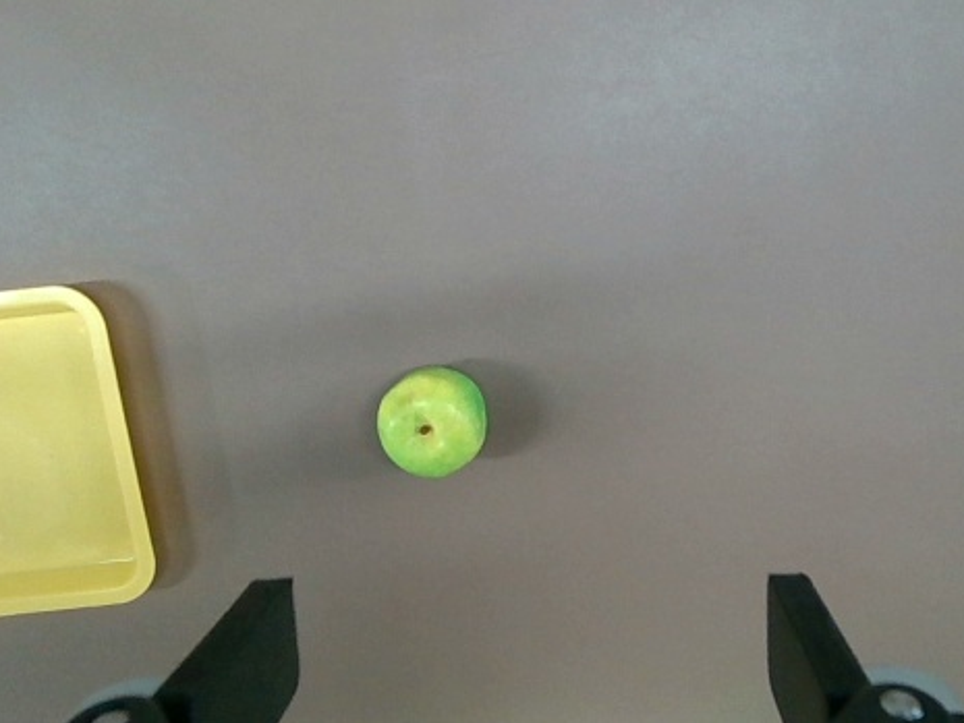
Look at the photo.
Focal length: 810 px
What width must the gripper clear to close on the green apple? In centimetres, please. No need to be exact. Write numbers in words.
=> eight centimetres
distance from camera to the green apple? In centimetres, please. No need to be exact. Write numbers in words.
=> fifty-eight centimetres
